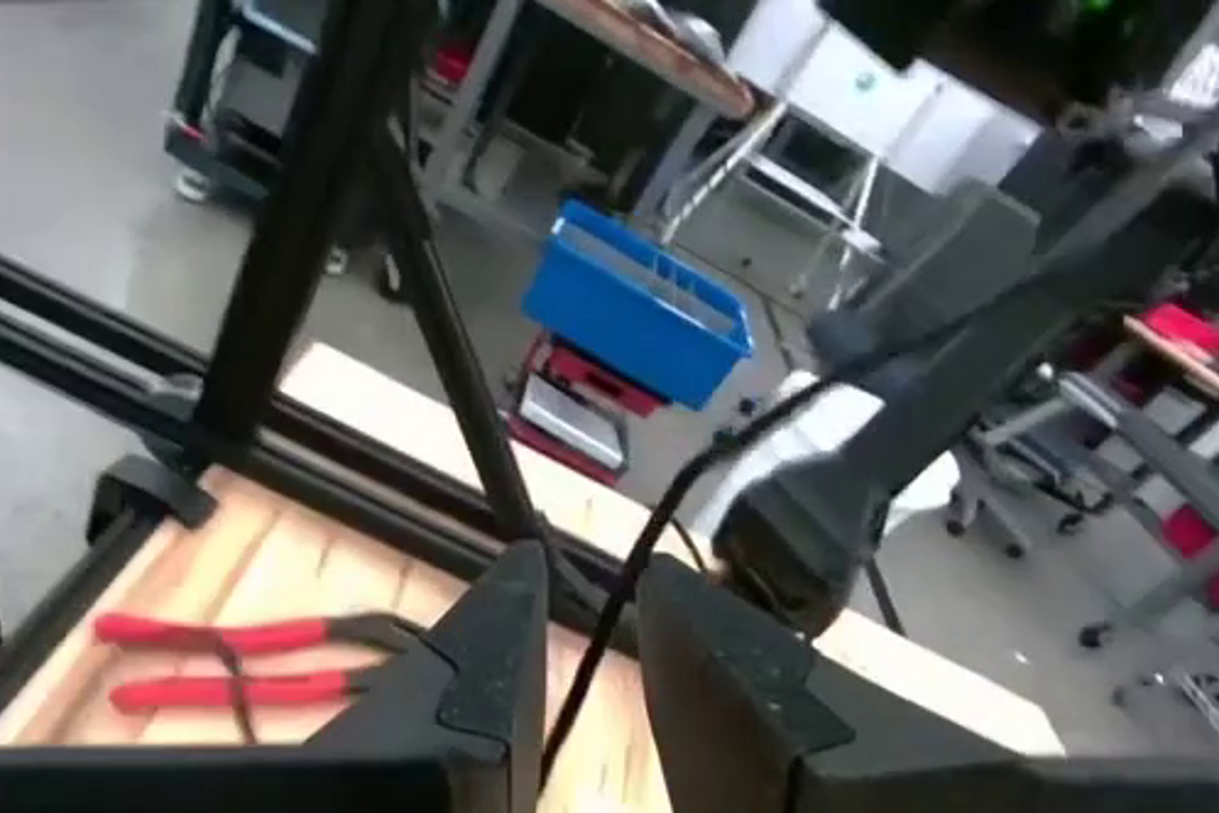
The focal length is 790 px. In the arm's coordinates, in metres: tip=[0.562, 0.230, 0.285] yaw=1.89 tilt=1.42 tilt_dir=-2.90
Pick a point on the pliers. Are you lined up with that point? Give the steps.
Pliers: pixel (378, 628)
Going straight down, the gripper lands: below the picture
Offset right in the picture ≈ 0.017 m
Offset up in the picture ≈ 0.245 m
Picture right, in the arm's axes = (cos(yaw), sin(yaw)) = (cos(1.89), sin(1.89)) = (-0.314, 0.949)
Picture up, in the arm's axes = (-sin(yaw), cos(yaw)) = (-0.949, -0.314)
Move = offset right * picture right + offset up * picture up = 0.017 * (-0.314, 0.949) + 0.245 * (-0.949, -0.314) = (-0.238, -0.061) m
New position = tip + move = (0.562, 0.230) + (-0.238, -0.061) = (0.324, 0.169) m
Length of the move = sqrt((-0.238)^2 + (-0.061)^2) = 0.246 m
Lined up (within 0.02 m)? 0.246 >= 0.02, so no
